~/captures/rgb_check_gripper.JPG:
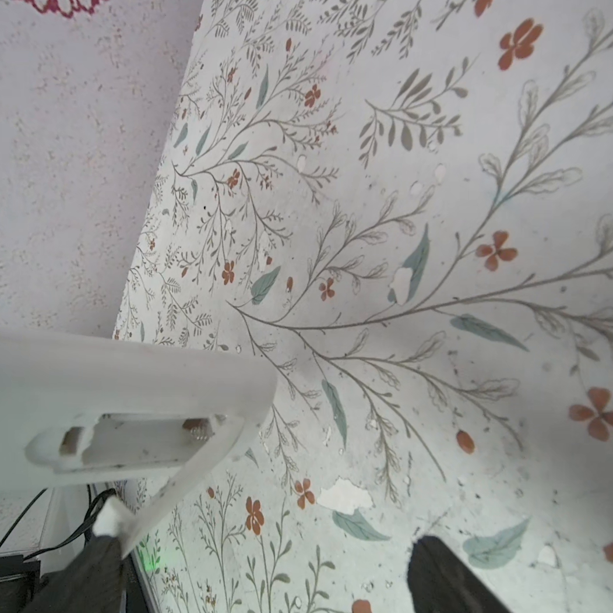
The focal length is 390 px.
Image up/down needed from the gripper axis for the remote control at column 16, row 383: up
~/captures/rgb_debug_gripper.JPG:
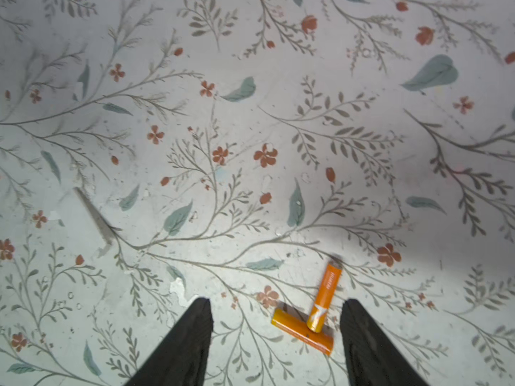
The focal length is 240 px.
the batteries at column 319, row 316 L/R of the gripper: right
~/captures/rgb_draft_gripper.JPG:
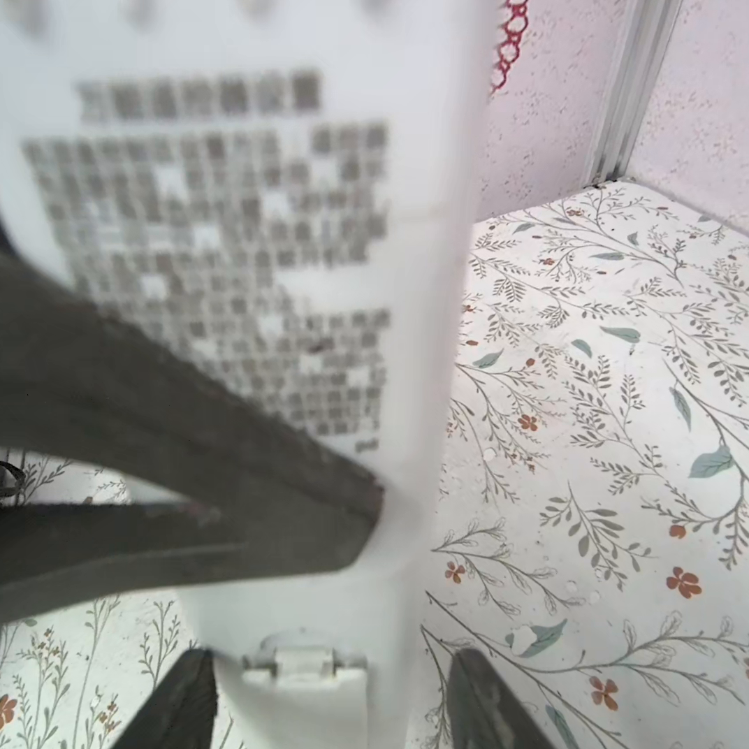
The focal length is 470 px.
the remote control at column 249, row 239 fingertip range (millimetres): 82
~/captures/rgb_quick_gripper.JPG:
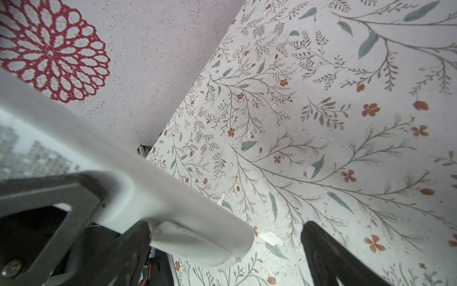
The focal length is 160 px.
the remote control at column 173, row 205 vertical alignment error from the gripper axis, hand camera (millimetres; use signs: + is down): -11
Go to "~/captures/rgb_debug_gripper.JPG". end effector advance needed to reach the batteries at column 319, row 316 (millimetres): 41
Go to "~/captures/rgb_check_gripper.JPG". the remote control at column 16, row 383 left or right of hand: left
